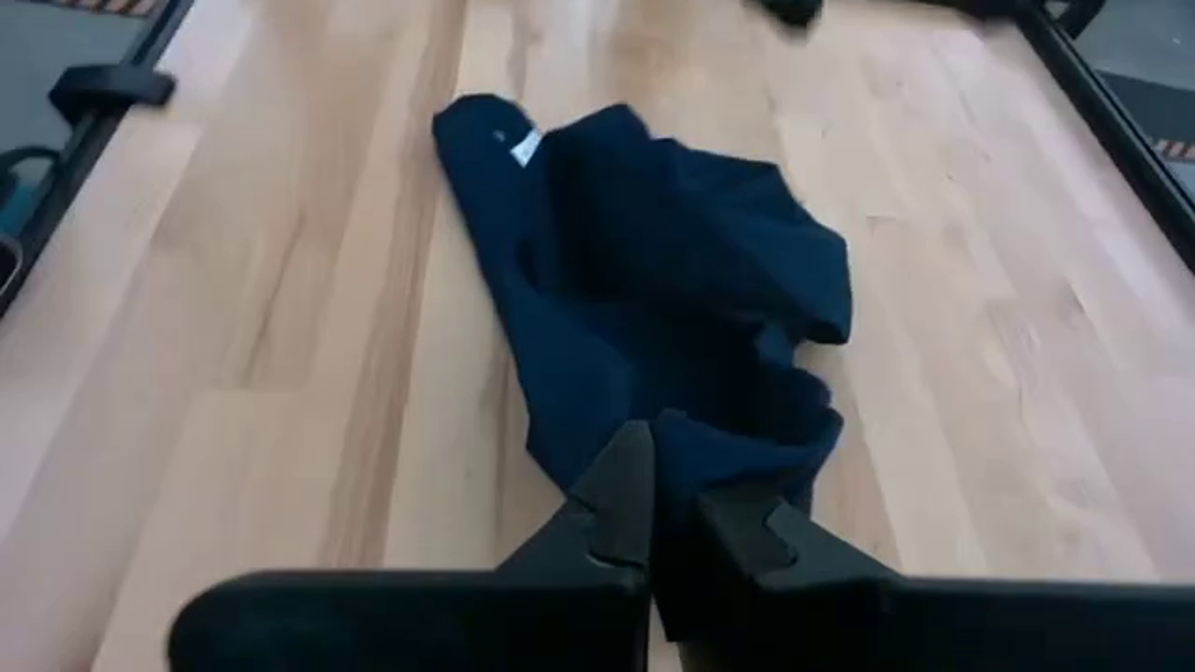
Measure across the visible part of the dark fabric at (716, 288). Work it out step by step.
Actual size ≈ 19.8 cm
Opposite edges: (502, 320), (846, 270)
Apparent size = sqrt((846 - 502)^2 + (320 - 270)^2) = 348 px
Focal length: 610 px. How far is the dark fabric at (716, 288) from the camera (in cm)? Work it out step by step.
Distance = focal length * actual size / apparent size = 610 * 19.8 / 348 = 34.7 cm
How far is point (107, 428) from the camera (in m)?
0.257
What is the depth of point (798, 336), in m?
0.329
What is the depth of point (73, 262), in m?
0.296
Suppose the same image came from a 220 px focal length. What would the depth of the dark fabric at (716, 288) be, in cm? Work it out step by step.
Distance = focal length * actual size / apparent size = 220 * 19.8 / 348 = 12.5 cm
